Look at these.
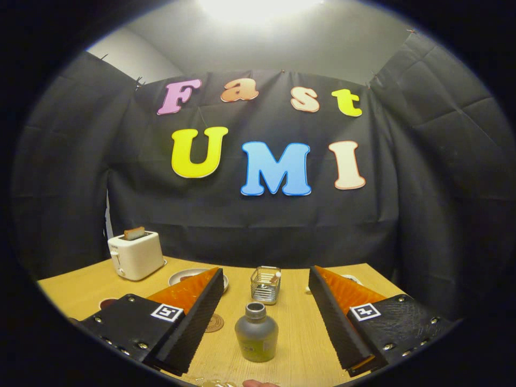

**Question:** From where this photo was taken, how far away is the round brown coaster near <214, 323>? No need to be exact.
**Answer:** The round brown coaster near <214, 323> appears at a camera distance of 27 cm.

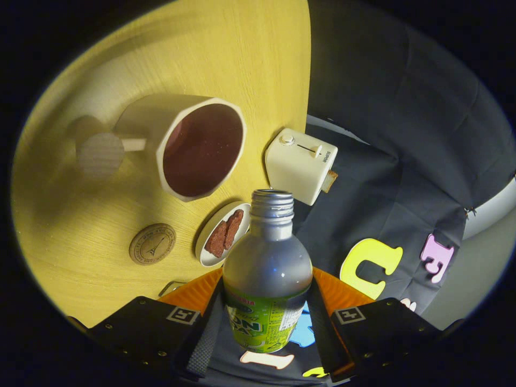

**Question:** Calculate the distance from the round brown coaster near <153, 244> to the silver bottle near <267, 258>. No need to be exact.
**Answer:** The round brown coaster near <153, 244> and the silver bottle near <267, 258> are 22 cm apart.

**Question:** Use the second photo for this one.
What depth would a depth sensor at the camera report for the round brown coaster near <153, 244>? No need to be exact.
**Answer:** Along the camera's viewing axis, the round brown coaster near <153, 244> is 23 cm out.

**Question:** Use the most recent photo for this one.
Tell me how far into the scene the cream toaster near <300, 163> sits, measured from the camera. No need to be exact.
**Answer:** The distance between the lens and the cream toaster near <300, 163> is 39 cm.

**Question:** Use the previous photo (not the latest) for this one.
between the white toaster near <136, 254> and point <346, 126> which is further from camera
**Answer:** Between the white toaster near <136, 254> and point <346, 126>, the greater distance from the camera belongs to point <346, 126>.

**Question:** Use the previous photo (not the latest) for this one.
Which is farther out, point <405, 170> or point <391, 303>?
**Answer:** Of point <405, 170> and point <391, 303>, the more distant from the viewpoint is point <405, 170>.

